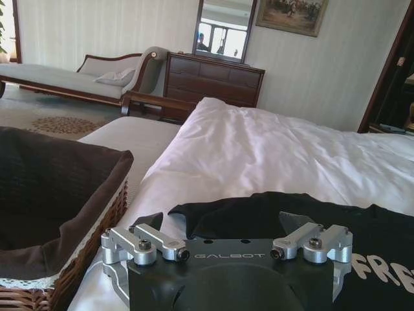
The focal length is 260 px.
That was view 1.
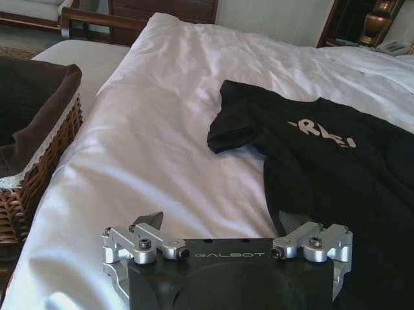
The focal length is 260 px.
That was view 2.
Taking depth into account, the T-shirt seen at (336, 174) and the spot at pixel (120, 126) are 35 centimetres apart.
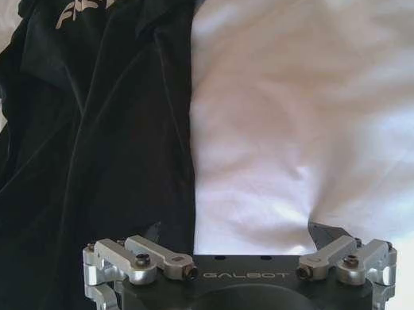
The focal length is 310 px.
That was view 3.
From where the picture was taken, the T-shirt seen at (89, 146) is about 32 centimetres away.
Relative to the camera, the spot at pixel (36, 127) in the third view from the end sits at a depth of 227 centimetres.
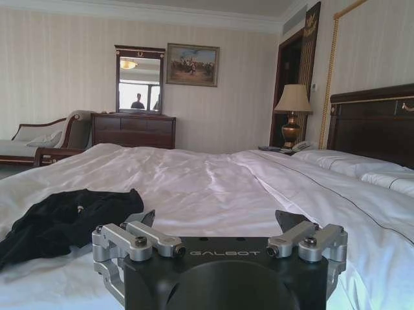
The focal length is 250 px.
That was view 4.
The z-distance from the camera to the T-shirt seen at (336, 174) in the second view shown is 42 centimetres.
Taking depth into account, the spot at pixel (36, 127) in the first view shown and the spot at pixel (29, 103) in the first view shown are 89 centimetres apart.
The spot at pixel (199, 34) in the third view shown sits 31 centimetres from the camera.
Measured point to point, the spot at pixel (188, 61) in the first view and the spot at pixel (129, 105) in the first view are 150 centimetres apart.
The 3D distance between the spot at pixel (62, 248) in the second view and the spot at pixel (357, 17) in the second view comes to 400 centimetres.
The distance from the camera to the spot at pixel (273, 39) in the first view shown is 318 centimetres.
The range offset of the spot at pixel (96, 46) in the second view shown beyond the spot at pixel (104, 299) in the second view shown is 118 centimetres.
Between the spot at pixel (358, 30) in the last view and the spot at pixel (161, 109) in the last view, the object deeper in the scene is the spot at pixel (161, 109) in the last view.
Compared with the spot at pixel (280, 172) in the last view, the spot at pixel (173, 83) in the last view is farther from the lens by 265 centimetres.
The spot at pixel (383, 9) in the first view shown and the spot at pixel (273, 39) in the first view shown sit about 131 centimetres from each other.
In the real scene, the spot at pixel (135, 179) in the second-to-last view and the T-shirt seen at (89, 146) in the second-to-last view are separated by 8 centimetres, point to point.
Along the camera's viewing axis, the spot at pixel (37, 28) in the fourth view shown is 352 centimetres out.
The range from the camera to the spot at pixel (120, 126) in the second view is 36 centimetres.
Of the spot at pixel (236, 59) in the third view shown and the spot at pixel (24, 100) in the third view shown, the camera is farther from the spot at pixel (24, 100) in the third view shown.
